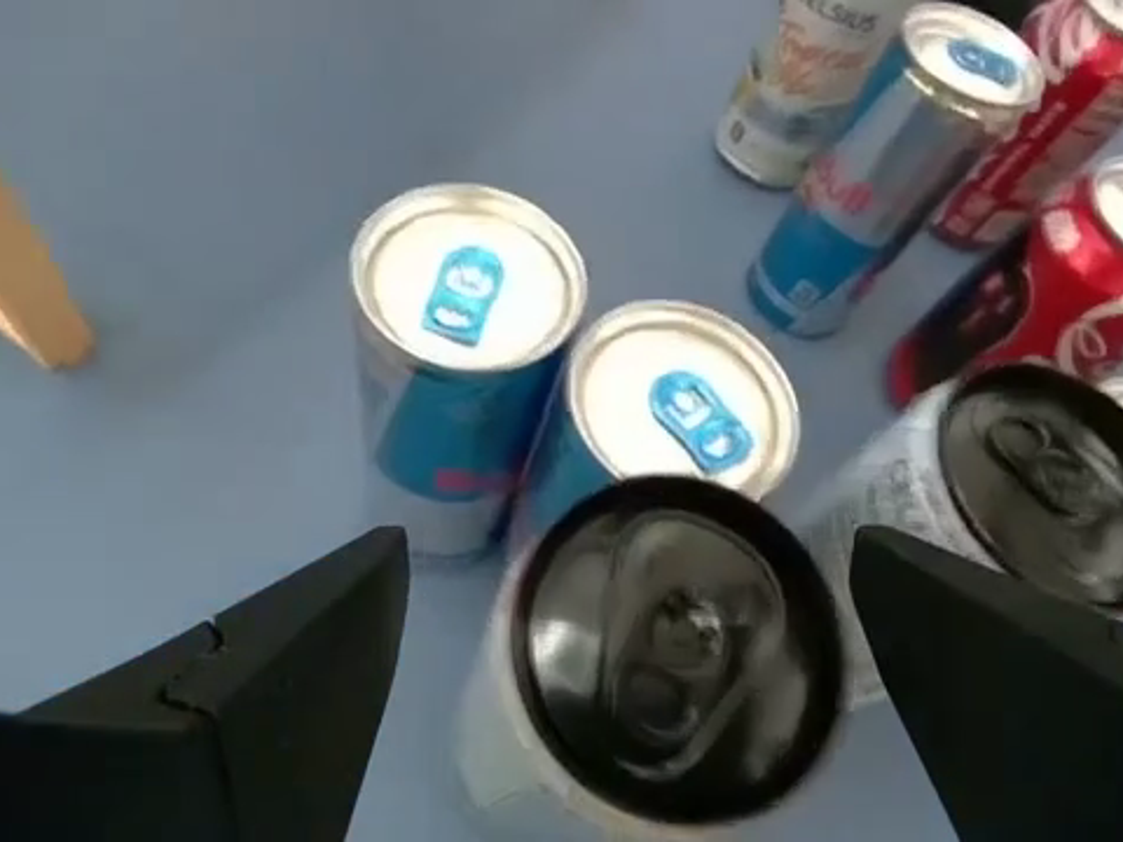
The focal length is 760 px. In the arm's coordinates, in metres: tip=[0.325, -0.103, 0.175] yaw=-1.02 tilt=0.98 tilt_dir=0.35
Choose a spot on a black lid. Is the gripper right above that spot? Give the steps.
Black lid: at (677, 632)
Spot straight below the gripper: (593, 603)
Offset right in the picture ≈ 0.013 m
Offset up in the picture ≈ -0.003 m
Picture right, in the arm's axes = (cos(yaw), sin(yaw)) = (cos(-1.02), sin(-1.02)) = (0.523, -0.852)
Picture up, in the arm's axes = (-sin(yaw), cos(yaw)) = (0.852, 0.523)
Move = offset right × picture right + offset up × picture up = 0.013 × (0.523, -0.852) + (-0.003) × (0.852, 0.523) = (0.004, -0.013) m
Target = tip + move = (0.325, -0.103) + (0.004, -0.013) = (0.329, -0.116) m
Distance to move = √(0.004² + (-0.013)²) = 0.014 m
Lined up (within 0.02 m)? 0.014 < 0.02, so yes
